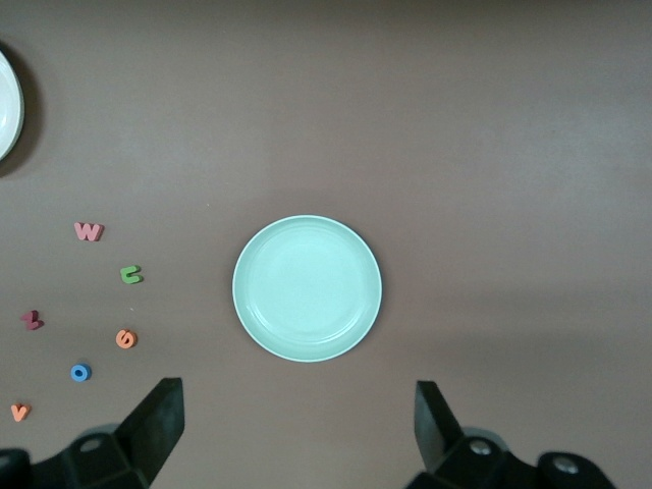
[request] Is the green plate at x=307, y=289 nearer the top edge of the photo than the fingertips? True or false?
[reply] True
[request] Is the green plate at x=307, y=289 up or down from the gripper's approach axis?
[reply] Down
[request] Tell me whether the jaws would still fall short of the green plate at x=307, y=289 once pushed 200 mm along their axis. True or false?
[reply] True
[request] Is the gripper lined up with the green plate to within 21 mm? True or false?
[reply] False
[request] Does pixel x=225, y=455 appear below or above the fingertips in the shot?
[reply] Below
